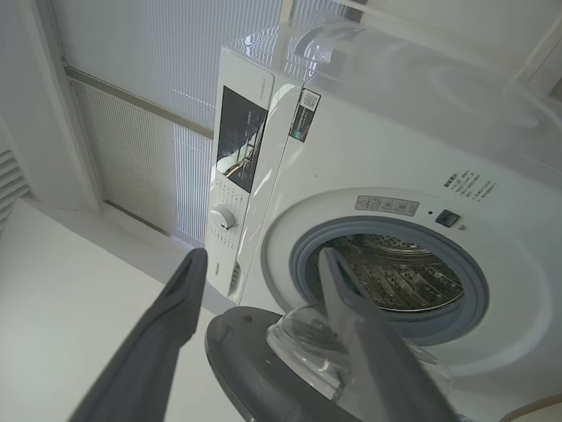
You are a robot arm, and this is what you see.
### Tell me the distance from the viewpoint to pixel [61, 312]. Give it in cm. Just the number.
129

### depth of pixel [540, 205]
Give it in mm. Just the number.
330

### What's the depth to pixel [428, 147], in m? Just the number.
0.33

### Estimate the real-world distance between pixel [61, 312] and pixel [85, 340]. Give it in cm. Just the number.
19

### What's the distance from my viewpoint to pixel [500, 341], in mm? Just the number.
505

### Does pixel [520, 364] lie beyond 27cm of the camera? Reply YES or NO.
YES

